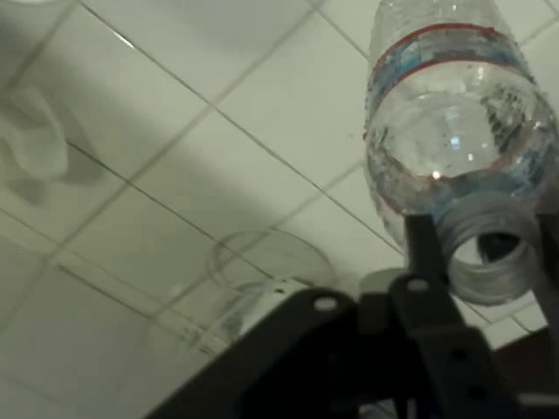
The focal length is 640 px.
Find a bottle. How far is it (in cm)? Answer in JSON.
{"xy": [453, 123], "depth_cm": 18.8}
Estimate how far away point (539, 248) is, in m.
0.164
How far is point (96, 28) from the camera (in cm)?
43.1
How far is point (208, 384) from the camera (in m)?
0.097
